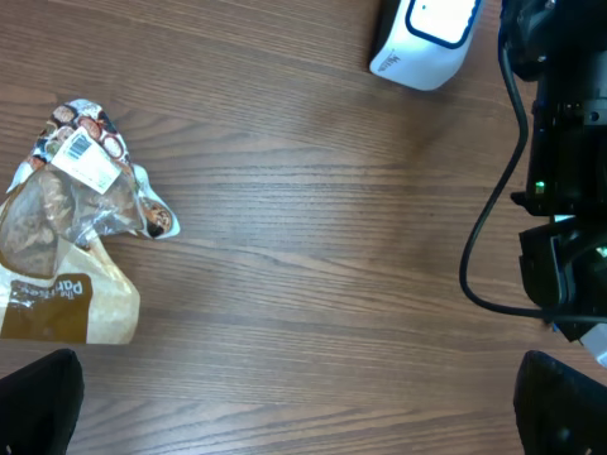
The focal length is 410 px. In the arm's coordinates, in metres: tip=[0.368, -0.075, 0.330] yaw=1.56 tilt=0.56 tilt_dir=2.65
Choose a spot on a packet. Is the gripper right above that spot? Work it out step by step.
Packet: at (39, 286)
Where the gripper would land: (199, 272)
Offset right in the image ≈ -0.134 m
Offset up in the image ≈ -0.008 m
Image right, in the arm's axes = (cos(yaw), sin(yaw)) = (cos(1.56), sin(1.56)) = (0.011, 1.000)
Image up, in the arm's axes = (-sin(yaw), cos(yaw)) = (-1.000, 0.011)
Move = offset right × image right + offset up × image up = -0.134 × (0.011, 1.000) + (-0.008) × (-1.000, 0.011) = (0.007, -0.134) m
New position = tip + move = (0.368, -0.075) + (0.007, -0.134) = (0.375, -0.209) m
Length of the move = √(0.007² + (-0.134)²) = 0.134 m
Lined up (within 0.02 m)? 0.134 ≥ 0.02, so no
